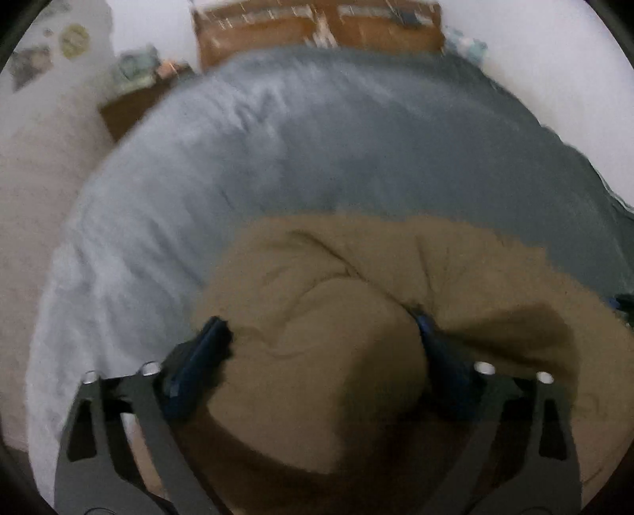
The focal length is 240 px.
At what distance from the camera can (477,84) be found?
0.928 metres

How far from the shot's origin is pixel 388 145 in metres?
0.482

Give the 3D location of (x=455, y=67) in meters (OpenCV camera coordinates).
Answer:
(0.896, -1.206, 1.060)

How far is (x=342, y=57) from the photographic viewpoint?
3.388ft

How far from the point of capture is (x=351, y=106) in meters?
0.620

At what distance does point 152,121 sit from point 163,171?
49.3 cm

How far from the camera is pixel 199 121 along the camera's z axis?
0.604m

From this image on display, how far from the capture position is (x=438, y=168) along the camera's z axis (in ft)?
1.445

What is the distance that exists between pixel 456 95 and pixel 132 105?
2.016 metres

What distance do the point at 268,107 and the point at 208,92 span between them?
0.448 metres

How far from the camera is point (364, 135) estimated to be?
0.508 metres

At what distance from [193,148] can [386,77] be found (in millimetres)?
890

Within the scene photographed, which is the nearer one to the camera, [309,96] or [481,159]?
[481,159]

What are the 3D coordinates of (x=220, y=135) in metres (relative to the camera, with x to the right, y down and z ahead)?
(-0.245, -0.292, 0.528)

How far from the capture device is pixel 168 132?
585 millimetres

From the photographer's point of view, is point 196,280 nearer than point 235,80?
Yes

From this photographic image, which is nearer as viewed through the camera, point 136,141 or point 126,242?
point 126,242
